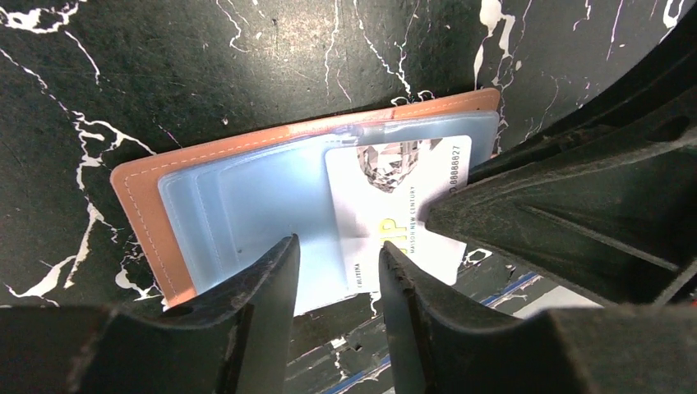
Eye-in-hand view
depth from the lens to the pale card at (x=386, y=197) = 14 cm.
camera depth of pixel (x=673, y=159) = 10 cm.
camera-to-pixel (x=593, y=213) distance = 12 cm.
